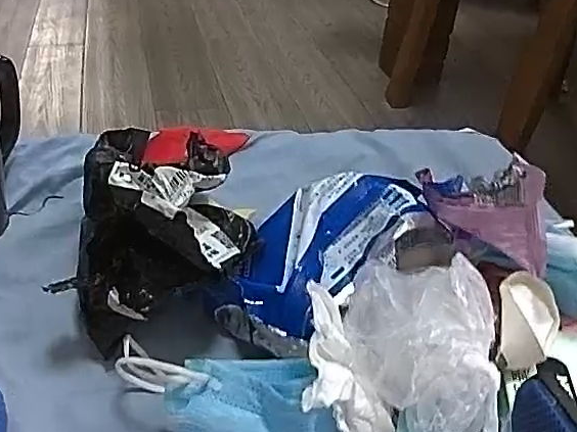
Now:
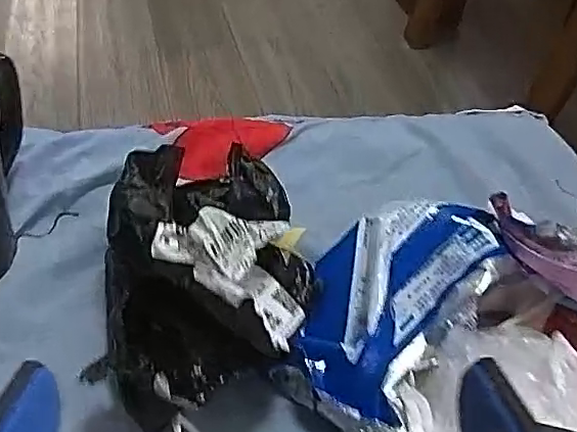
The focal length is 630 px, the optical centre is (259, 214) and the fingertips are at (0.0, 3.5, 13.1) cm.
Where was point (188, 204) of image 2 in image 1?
[148, 167]
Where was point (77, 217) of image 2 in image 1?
[61, 199]
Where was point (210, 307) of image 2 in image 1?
[154, 229]
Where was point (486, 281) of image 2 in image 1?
[403, 229]
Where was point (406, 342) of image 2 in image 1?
[337, 289]
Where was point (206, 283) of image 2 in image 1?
[149, 204]
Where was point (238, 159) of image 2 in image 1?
[196, 144]
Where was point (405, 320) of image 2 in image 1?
[336, 270]
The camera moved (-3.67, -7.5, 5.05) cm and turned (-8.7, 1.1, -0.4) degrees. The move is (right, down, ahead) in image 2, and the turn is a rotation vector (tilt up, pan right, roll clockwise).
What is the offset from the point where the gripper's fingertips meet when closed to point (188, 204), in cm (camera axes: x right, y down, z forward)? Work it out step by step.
In image 1: (148, 167)
Lens distortion: small
Without the rotation = (148, 167) rotated by (8.7, -1.1, 0.4) degrees = (133, 68)
Shift in y = 68 - 204 = -136 px
Pixels from centre = 68 - 214 = -146 px
Depth = (focal length * move down - pixels from centre * move ahead) / shift = (630 * (-7.5) - (-146) * 5.05) / (-136) = (-4725 - (-737.3)) / (-136) = -3987.7 / (-136) = 29.3 cm
Right of the camera = (x - centre x) * depth / focal length = (188 - 259) * 29.3 / 630 = -3.3 cm
Down from the camera = (y - centre y) * depth / focal length = (204 - 214) * 29.3 / 630 = -0.5 cm
Offset = (right, down, depth) - fingertips = (-3.3, -0.5, 29.3) - (0.0, 3.5, 13.1) = (-3.3, -4.0, 16.2) cm
Between the fingers? no
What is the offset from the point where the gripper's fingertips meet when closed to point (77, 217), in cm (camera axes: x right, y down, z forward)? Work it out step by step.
In image 1: (61, 199)
Lens distortion: small
Without the rotation = (61, 199) rotated by (8.7, -1.1, 0.4) degrees = (45, 100)
Shift in y = 100 - 217 = -117 px
Pixels from centre = 100 - 214 = -114 px
Depth = (focal length * move down - pixels from centre * move ahead) / shift = (630 * (-7.5) - (-114) * 5.05) / (-117) = (-4725 - (-575.7)) / (-117) = -4149.3 / (-117) = 35.5 cm
Right of the camera: about -10.5 cm
Down from the camera: about 0.2 cm
Offset = (right, down, depth) - fingertips = (-10.5, 0.2, 35.5) - (0.0, 3.5, 13.1) = (-10.5, -3.3, 22.4) cm
Between the fingers? no
